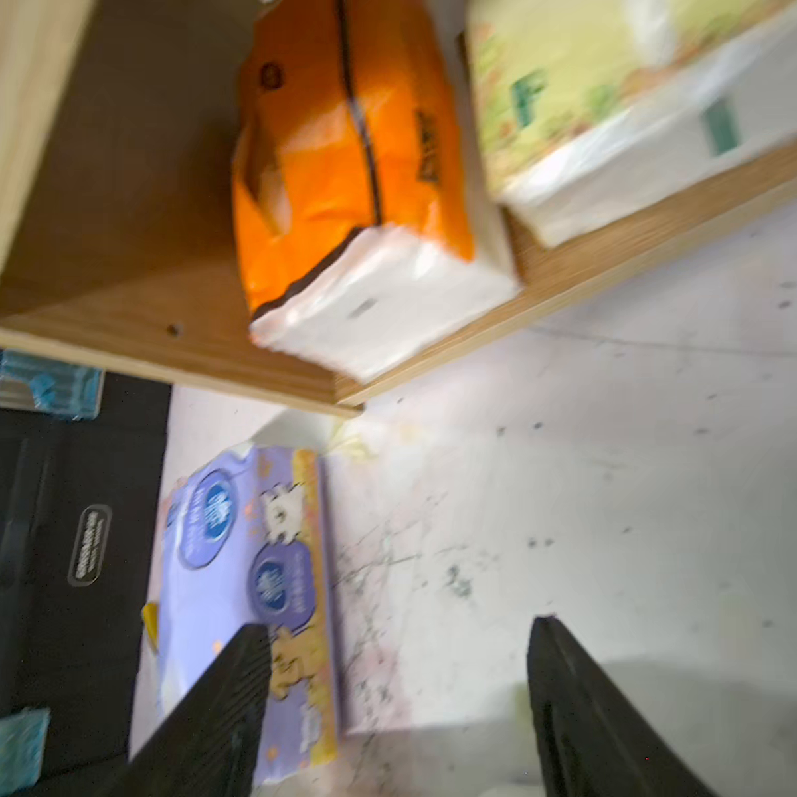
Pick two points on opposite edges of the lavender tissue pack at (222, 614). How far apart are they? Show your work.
True size ≈ 9.3 cm
Endpoints: (159, 616), (330, 612)
Size in the image = √((330 − 159)² + (616 − 612)²) = 171 px
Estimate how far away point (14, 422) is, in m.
0.358
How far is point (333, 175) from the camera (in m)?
0.150
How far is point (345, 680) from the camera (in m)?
0.227
